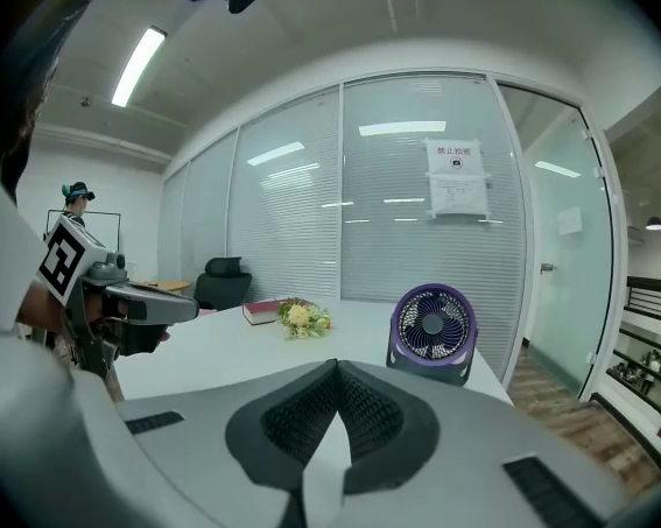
Query: Is the point at (499, 255) nearer to the point the photo was taken from than the point at (209, 248)? (yes/no)
Result: yes
Query: What depth would a depth sensor at the camera report for the point at (287, 183), in m? A rough figure will do. Digits only.
Result: 1.3
Query: Camera distance of the point at (233, 245), in m? A rough figure will do. Digits only.
Result: 1.5
Query: Give me the range from the camera to the point at (271, 289). Report lengths in m. A rough figure will do. Digits only.
Result: 1.3
Query: Tell me the distance between the camera and the point at (394, 209). Report lengths in m. A rough figure will do. Digits only.
Result: 1.0
Query: For this image, determine the depth of the point at (180, 224). Report lengths in m. A rough figure will do. Digits only.
Result: 2.0
Query: Tell me how far it is between the point at (394, 209) and the point at (287, 183). Report lengths in m. A rough figure will do. Digits only.
Result: 0.8
